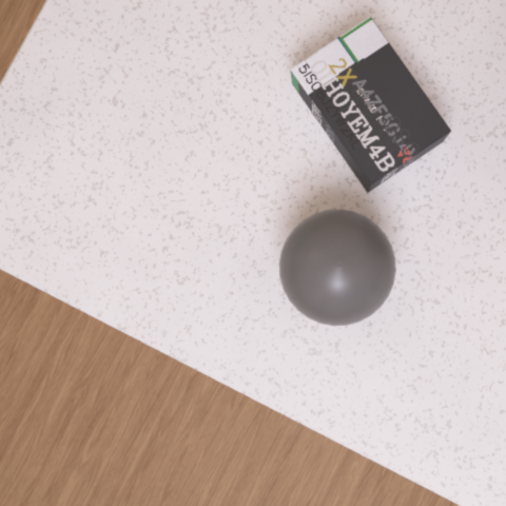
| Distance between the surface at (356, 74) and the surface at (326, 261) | 103 millimetres |
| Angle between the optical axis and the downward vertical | 7 degrees |
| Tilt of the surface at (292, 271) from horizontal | 50 degrees |
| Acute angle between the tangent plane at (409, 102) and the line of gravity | 90 degrees |
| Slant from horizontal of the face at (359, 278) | 24 degrees |
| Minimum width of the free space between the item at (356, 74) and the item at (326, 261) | 16 millimetres |
